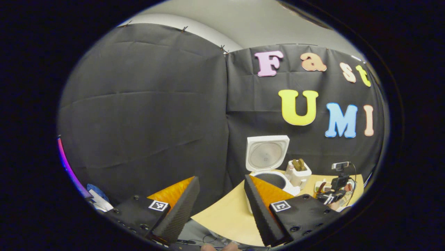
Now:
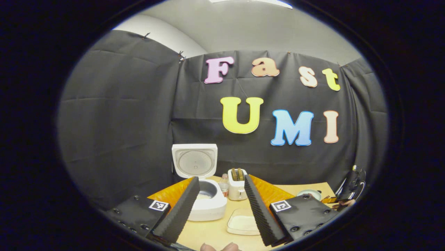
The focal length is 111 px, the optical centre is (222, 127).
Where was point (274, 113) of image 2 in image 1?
[328, 105]
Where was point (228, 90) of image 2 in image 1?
[284, 83]
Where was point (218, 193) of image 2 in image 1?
[287, 183]
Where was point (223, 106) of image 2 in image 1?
[281, 99]
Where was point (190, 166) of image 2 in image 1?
[260, 158]
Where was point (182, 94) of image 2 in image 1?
[236, 87]
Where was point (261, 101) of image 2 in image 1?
[316, 94]
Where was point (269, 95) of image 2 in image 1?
[321, 89]
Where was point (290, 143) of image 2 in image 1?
[340, 134]
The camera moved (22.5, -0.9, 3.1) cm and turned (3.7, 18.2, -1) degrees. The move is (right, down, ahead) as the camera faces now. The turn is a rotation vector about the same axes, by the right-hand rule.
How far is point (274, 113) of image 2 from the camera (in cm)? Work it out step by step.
Same point in image 1: (328, 105)
Lens distortion: too large to triangulate
Depth: about 80.0 cm
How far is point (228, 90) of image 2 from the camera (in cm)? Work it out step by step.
Same point in image 1: (284, 83)
Lens distortion: too large to triangulate
Depth: about 93.5 cm
